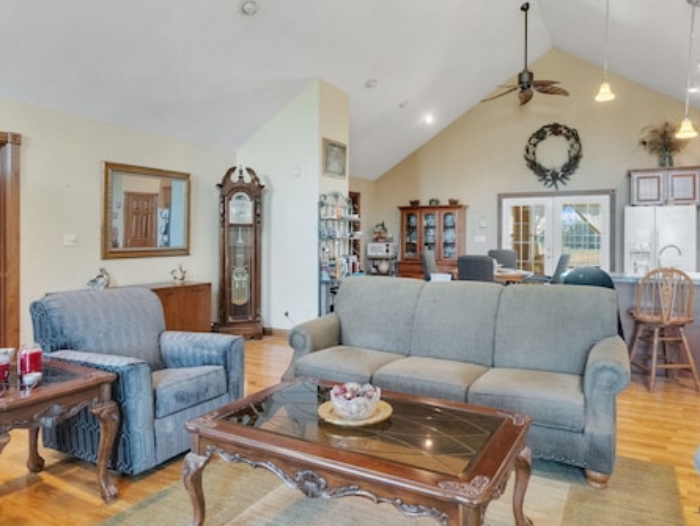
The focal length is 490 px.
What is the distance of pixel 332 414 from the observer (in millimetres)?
2081

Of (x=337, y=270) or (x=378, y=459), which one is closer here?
(x=378, y=459)

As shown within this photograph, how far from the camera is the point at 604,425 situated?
238 centimetres

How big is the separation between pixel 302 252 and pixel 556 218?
14.8 ft

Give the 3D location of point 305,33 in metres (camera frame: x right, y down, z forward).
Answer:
(-0.43, -2.25, 4.76)

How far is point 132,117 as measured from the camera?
496 centimetres

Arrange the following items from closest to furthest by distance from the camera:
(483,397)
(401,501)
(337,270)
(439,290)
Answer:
(401,501) → (483,397) → (439,290) → (337,270)

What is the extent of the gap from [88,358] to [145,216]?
2958 mm

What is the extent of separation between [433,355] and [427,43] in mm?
4117

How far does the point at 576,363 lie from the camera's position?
2.91 meters

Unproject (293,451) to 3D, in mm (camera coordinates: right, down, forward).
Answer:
(-199, 666, 1792)

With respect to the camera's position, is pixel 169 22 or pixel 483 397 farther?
pixel 169 22

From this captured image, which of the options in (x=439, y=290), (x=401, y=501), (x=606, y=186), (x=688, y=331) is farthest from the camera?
(x=606, y=186)

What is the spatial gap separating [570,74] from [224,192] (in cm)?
586

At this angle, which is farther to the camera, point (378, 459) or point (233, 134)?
point (233, 134)

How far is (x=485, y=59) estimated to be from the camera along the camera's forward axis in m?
7.05

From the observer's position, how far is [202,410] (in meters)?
2.84

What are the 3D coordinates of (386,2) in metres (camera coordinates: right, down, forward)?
(0.36, -2.60, 4.78)

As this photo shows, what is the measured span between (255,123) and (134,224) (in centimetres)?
181

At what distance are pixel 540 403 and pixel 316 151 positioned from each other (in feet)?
13.0

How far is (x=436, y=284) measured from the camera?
3.50 m

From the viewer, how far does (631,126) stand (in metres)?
7.33

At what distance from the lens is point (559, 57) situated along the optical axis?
776 cm
